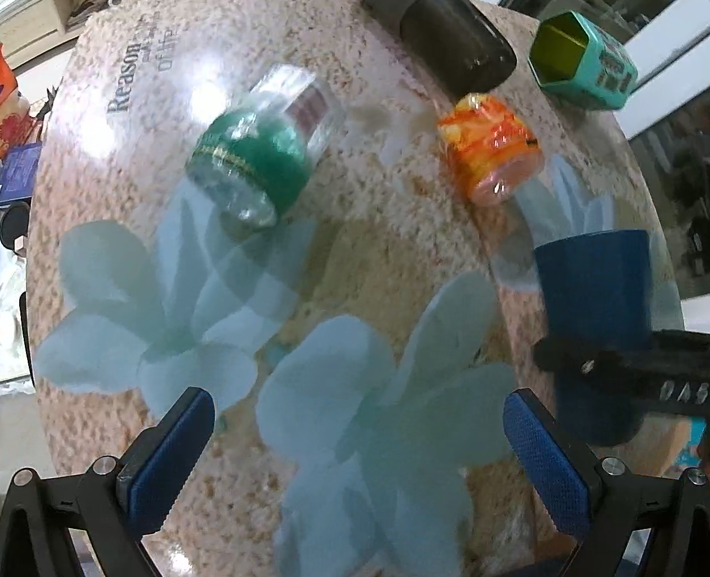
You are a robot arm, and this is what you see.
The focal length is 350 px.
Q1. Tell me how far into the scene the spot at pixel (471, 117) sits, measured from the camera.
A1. 19.6 centimeters

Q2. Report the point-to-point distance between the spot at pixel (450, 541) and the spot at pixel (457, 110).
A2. 29.4 centimeters

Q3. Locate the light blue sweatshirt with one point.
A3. Not in the image

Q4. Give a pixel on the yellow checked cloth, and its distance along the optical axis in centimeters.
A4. No yellow checked cloth in view

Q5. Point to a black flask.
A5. (440, 24)

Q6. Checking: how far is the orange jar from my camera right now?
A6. 18.7 centimeters

